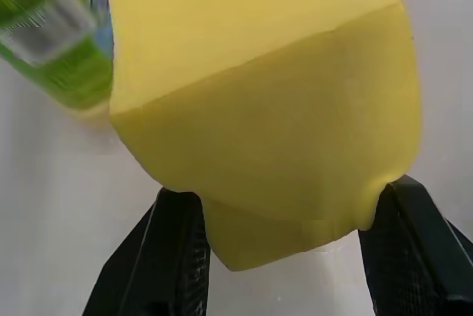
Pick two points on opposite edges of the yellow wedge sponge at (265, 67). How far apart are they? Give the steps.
Real size ≈ 4.7 cm
Endpoints: (114, 91), (412, 45)
Size in pixels = √((412 - 114)² + (91 - 45)²) = 302 px
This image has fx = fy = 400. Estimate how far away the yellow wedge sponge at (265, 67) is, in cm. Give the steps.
Distance = focal length × real size / size in pixels = 400 × 4.7 / 302 = 6.2 cm
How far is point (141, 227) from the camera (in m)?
0.066
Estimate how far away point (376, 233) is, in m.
0.077
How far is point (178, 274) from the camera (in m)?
0.061
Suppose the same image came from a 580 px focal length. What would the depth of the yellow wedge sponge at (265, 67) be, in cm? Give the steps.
Distance = focal length × real size / size in pixels = 580 × 4.7 / 302 = 9.0 cm
